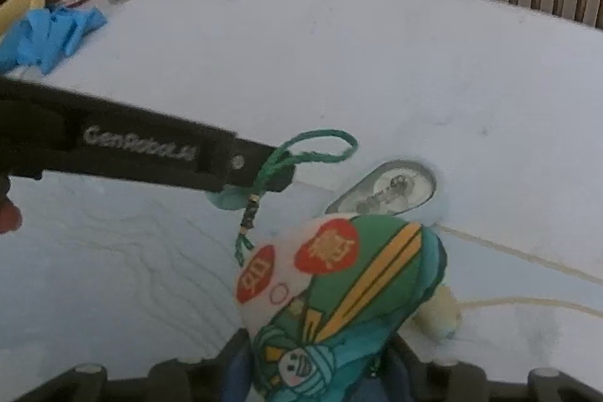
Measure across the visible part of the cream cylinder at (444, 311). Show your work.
Physical span ~ 2.3 cm
Edge pixels: (423, 335), (456, 298)
Apparent span = sqrt((456 - 423)**2 + (335 - 298)**2) = 50 px
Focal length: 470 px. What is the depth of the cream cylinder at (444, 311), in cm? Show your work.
Distance from the camera = focal length * physical span / apparent span = 470 * 2.3 / 50 = 21.6 cm
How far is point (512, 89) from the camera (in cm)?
32.8
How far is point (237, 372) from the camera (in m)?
0.111
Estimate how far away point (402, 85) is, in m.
0.342
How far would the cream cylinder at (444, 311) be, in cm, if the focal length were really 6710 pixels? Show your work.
Distance from the camera = focal length * physical span / apparent span = 6710 * 2.3 / 50 = 308.7 cm
